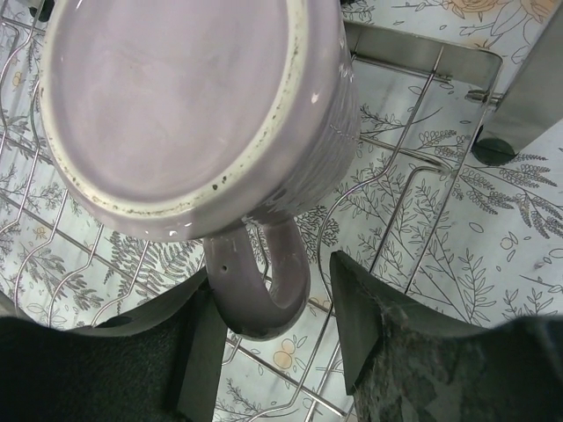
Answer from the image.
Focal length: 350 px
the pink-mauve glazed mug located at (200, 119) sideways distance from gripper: left by 2.0 cm
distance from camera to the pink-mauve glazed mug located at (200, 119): 8.6 cm
